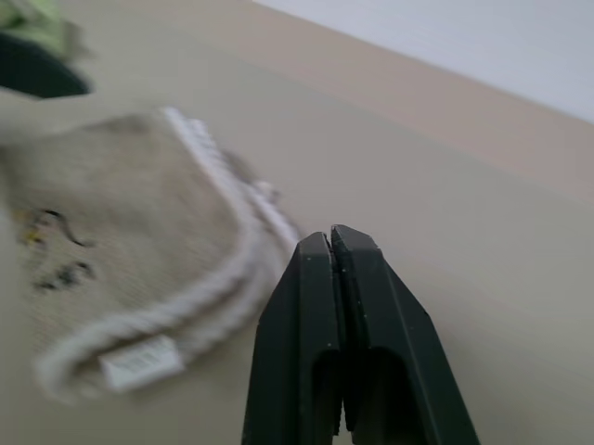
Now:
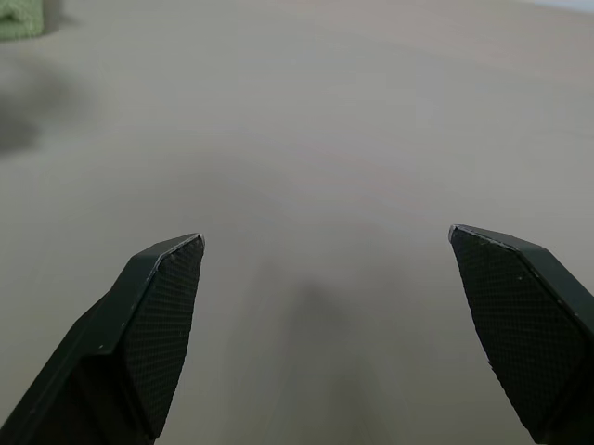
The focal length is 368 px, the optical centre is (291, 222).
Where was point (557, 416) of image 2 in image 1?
on the gripper
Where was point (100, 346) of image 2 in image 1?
on the gripper
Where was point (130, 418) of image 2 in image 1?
on the gripper
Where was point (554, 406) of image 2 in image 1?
on the gripper
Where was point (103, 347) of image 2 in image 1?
on the gripper
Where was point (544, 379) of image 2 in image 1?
on the gripper
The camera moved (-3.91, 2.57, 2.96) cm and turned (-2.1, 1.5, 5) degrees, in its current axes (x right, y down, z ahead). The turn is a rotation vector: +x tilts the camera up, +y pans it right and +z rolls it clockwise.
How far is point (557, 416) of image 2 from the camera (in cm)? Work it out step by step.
Same point in image 1: it moves with the camera, so can't triangulate
Depth ≈ 6.2 cm
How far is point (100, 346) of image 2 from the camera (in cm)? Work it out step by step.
Same point in image 1: it moves with the camera, so can't triangulate
Depth ≈ 5.7 cm
